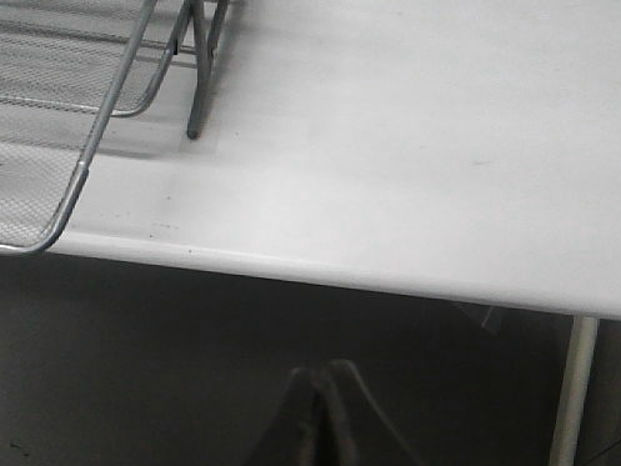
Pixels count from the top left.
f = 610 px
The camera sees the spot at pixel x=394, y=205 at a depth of 18.9 inches.
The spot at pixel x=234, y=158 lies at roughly 19.8 inches from the camera.
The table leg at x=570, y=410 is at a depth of 35.1 inches.
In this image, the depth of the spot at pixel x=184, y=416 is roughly 42.6 inches.
